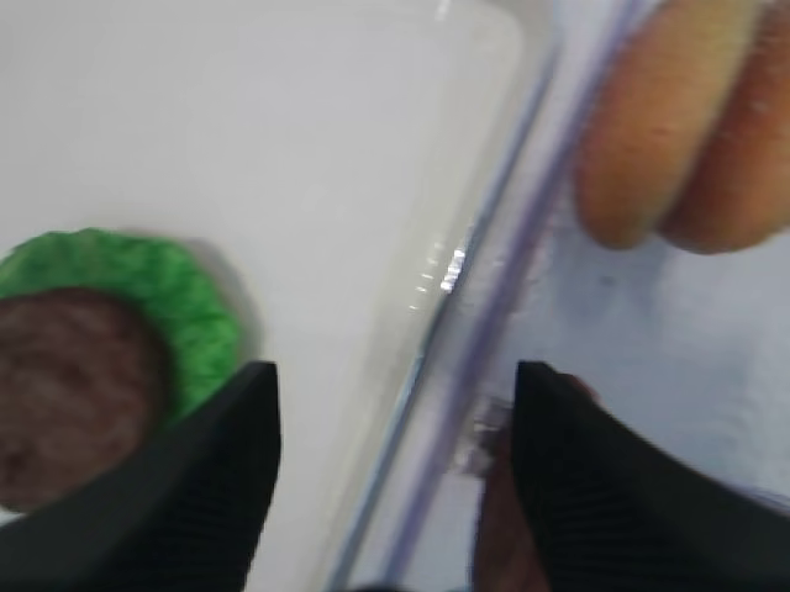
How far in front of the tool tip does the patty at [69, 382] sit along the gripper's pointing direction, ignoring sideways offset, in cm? 9.9cm
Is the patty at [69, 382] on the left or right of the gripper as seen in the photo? Left
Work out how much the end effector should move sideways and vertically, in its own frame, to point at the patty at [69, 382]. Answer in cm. 12.6cm to the left, then 5.6cm down
